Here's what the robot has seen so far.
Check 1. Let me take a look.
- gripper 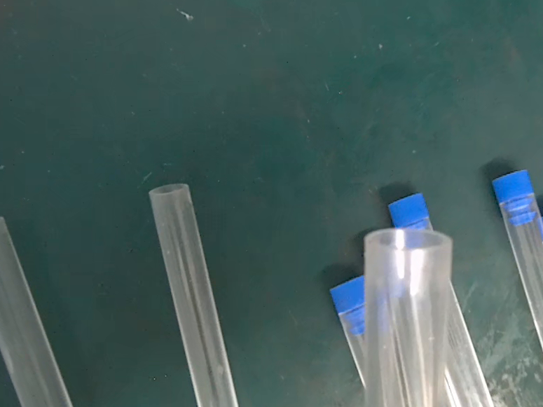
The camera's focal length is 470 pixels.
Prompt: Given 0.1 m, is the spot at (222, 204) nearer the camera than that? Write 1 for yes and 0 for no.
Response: 0

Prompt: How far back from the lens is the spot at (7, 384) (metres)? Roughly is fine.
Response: 0.22 m

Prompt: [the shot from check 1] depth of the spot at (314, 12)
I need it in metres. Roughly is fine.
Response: 0.21 m

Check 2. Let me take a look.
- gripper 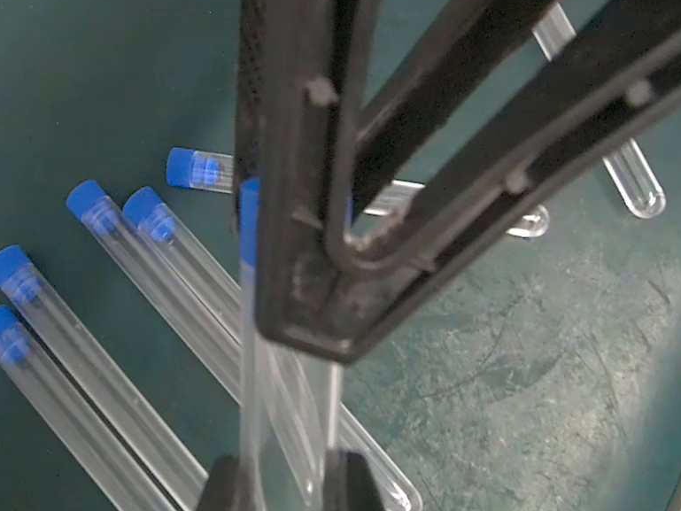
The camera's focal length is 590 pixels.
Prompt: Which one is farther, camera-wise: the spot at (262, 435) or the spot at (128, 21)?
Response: The spot at (128, 21)

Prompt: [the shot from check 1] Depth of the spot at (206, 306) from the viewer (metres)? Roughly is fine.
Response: 0.20 m

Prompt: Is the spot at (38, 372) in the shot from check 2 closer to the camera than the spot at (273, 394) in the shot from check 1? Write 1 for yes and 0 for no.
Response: 0

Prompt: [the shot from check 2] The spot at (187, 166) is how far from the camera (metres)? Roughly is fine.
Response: 0.24 m

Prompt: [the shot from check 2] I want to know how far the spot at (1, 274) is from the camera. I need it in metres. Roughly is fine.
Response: 0.23 m

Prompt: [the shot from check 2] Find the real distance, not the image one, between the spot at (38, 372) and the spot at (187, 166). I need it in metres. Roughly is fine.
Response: 0.10 m

